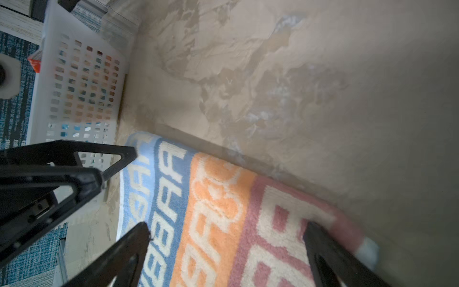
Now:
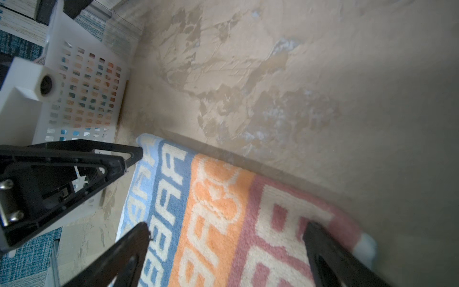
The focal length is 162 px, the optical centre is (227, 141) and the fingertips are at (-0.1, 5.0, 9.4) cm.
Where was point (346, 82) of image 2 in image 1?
[352, 52]
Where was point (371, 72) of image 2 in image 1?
[379, 39]
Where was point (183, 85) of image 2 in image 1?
[183, 73]
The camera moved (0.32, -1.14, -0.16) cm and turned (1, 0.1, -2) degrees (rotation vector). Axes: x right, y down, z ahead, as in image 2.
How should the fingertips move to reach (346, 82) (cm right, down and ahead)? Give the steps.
Match in image 1: (352, 52)
Lens distortion: small, but non-square pixels can throw off triangulation
Estimated depth ≈ 9.8 cm
Right of the camera ≈ 7.3 cm
Down from the camera ≈ -3.3 cm
From the fingertips = (right, down, depth) - fingertips = (7.3, -3.3, 9.8) - (-0.1, 5.0, 9.4) = (7.4, -8.3, 0.4) cm
Between the fingers? no
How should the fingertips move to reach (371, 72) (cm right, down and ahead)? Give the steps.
Match in image 1: (379, 39)
Lens distortion: small, but non-square pixels can throw off triangulation
Estimated depth ≈ 9.2 cm
Right of the camera ≈ 8.2 cm
Down from the camera ≈ -3.7 cm
From the fingertips = (right, down, depth) - fingertips = (8.2, -3.7, 9.2) - (-0.1, 5.0, 9.4) = (8.3, -8.7, -0.2) cm
Between the fingers? no
